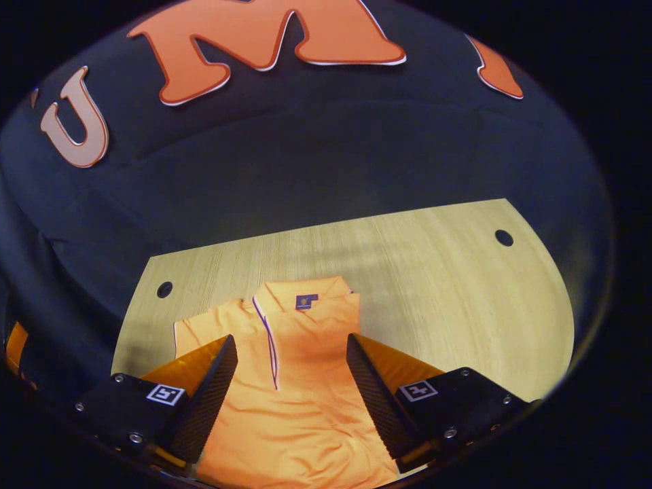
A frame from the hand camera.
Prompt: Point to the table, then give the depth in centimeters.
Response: (x=426, y=272), 38 centimetres

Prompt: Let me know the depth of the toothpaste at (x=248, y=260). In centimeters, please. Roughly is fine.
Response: Not in this picture

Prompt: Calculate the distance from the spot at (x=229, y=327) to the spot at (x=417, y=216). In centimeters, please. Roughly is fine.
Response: 48

